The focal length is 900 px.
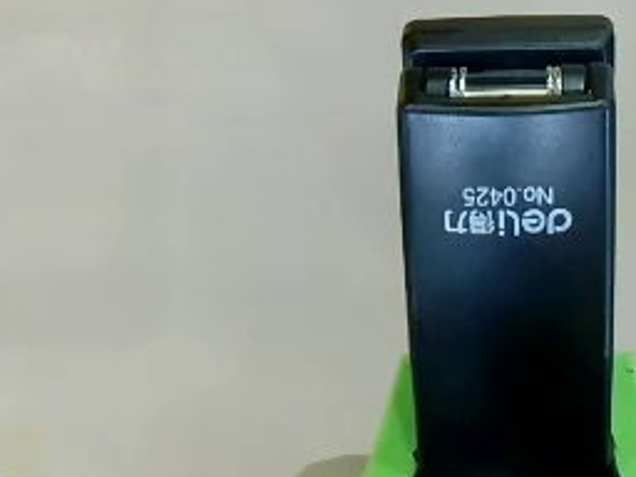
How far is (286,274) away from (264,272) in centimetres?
1.2

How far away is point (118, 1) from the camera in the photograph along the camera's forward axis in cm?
45.2

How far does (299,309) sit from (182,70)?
0.14 meters

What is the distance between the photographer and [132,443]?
520 millimetres

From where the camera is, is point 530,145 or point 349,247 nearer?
point 530,145

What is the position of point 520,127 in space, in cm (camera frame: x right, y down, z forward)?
(2.4, -1.3, 10.3)

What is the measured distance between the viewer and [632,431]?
0.378 ft

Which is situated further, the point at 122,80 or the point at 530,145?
the point at 122,80

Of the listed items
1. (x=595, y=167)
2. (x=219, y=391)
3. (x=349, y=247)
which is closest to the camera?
(x=595, y=167)

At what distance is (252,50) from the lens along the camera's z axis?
44.5 cm

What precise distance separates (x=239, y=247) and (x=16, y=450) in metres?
0.21

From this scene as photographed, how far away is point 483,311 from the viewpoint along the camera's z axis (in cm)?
11.0

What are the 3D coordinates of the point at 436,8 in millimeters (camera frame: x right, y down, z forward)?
(55, -110, 422)

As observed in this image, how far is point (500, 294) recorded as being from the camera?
0.357ft

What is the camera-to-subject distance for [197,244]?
47.8 cm

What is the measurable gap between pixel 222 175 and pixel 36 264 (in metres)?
0.13

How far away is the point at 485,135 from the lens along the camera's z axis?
10.4 cm

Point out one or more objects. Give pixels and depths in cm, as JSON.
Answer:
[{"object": "stapler", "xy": [505, 284], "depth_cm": 10.8}]
